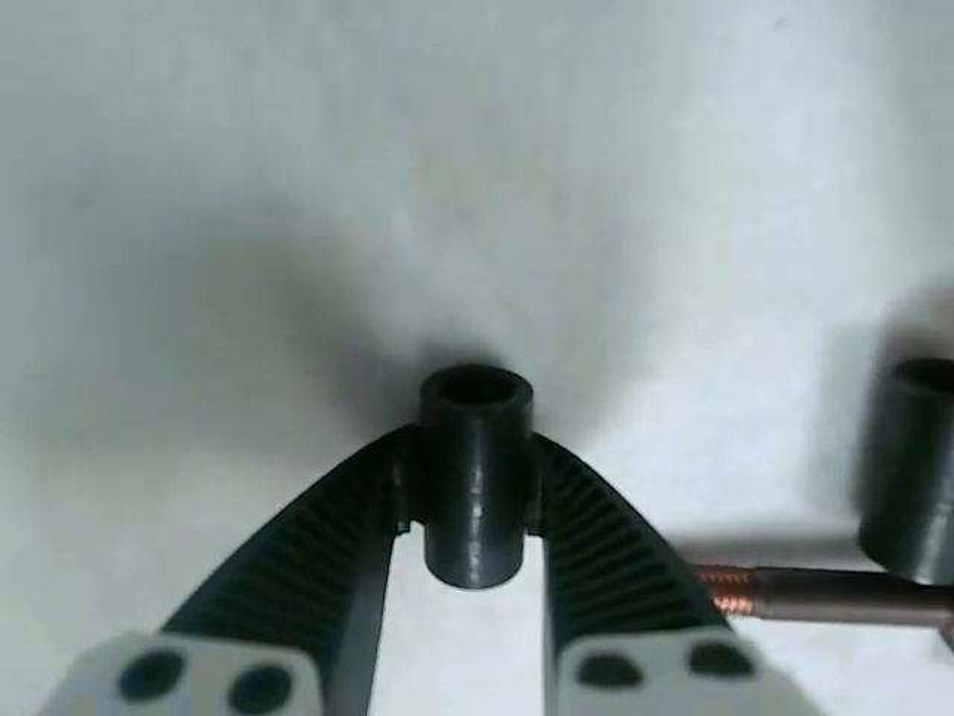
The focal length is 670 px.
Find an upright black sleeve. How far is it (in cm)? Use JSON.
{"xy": [474, 470], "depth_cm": 11.9}
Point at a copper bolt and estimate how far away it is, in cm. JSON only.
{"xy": [820, 592], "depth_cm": 14.7}
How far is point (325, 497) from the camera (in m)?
0.110
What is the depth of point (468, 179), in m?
0.124
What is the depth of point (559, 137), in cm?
12.0
